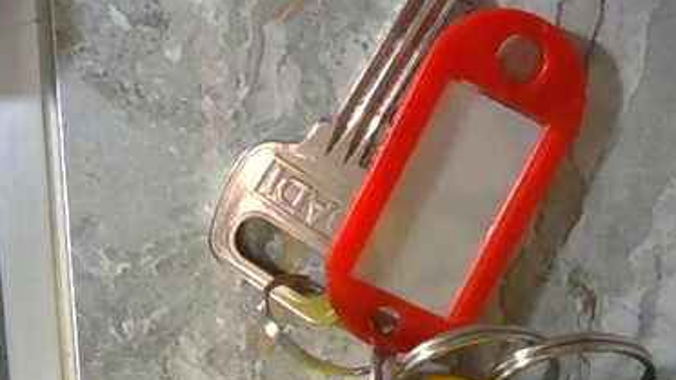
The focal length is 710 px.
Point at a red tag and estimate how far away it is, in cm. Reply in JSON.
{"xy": [460, 173], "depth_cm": 9.6}
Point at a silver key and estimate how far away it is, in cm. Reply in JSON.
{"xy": [288, 191], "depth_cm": 9.8}
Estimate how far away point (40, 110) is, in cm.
10.2
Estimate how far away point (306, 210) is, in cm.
9.8
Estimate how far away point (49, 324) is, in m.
0.104
